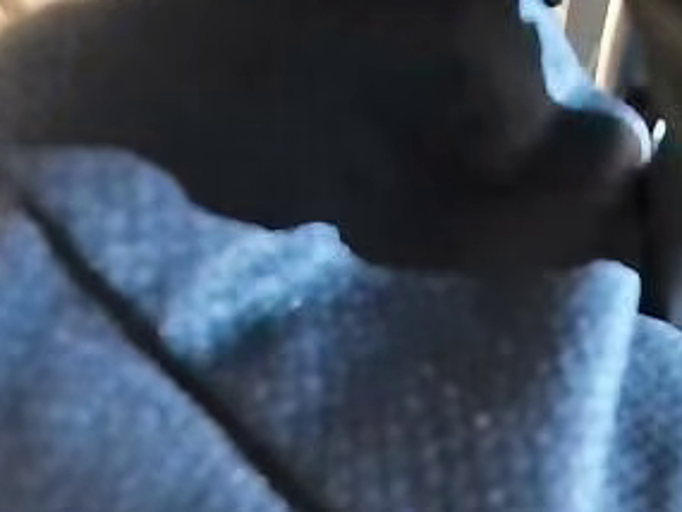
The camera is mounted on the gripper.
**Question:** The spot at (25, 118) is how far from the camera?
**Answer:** 7.2 centimeters

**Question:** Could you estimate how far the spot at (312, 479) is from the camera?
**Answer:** 5.9 centimeters

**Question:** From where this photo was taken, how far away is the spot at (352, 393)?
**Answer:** 6.3 centimeters

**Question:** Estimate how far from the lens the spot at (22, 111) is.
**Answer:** 7.2 centimeters

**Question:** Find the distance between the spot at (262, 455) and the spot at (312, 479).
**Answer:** 0.5 centimeters

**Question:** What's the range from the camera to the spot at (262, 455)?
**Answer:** 6.0 centimeters

